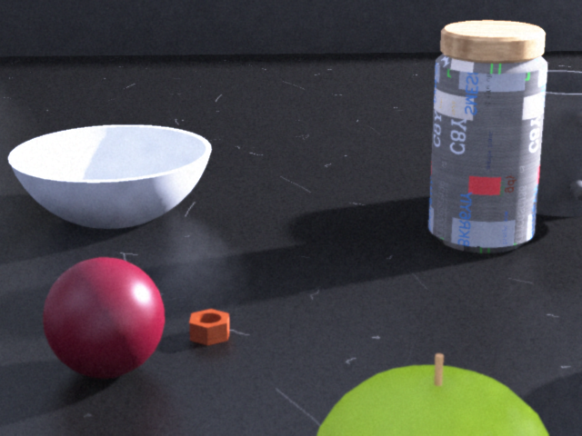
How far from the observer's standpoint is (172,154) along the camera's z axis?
761 millimetres

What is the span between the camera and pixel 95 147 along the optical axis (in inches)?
30.33

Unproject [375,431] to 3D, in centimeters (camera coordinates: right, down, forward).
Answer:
(2.6, 6.6, 33.1)

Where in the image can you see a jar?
(486, 134)

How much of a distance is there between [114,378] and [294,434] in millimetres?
99

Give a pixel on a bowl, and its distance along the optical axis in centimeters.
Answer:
(111, 163), 77.0 centimeters

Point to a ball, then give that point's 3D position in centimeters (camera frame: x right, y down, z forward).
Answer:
(104, 317), at (-8.3, 4.4, 47.9)

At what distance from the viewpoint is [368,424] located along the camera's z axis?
0.335 metres

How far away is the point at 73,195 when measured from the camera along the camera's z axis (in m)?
0.661

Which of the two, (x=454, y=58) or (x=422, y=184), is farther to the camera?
(x=422, y=184)

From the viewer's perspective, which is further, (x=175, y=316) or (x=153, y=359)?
(x=175, y=316)

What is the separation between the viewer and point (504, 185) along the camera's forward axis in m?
0.638

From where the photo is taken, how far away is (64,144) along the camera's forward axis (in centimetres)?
75.9

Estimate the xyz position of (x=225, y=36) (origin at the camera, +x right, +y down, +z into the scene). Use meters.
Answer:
(-0.076, -0.208, 1.236)

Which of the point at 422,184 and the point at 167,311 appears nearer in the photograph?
the point at 167,311

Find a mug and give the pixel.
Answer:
(576, 142)

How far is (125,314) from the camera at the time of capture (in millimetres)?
482

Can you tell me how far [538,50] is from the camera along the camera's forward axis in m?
0.624

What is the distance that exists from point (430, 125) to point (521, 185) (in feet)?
0.993

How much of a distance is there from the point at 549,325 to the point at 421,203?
0.656 feet

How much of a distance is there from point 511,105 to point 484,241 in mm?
84
